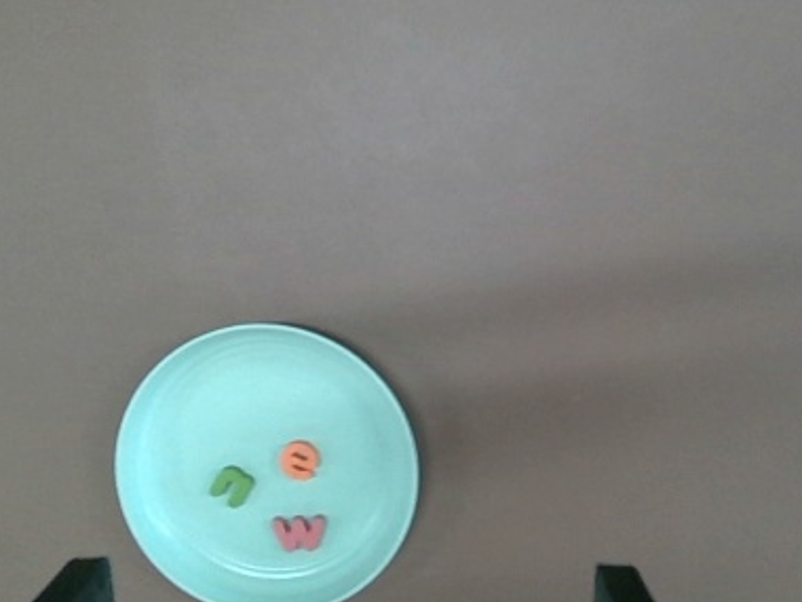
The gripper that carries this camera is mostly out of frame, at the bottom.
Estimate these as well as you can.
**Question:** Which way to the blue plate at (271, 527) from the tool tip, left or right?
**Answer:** left

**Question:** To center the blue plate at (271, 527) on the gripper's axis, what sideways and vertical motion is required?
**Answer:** left 8.3 centimetres, down 15.1 centimetres

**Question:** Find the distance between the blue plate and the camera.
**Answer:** around 55.5 centimetres

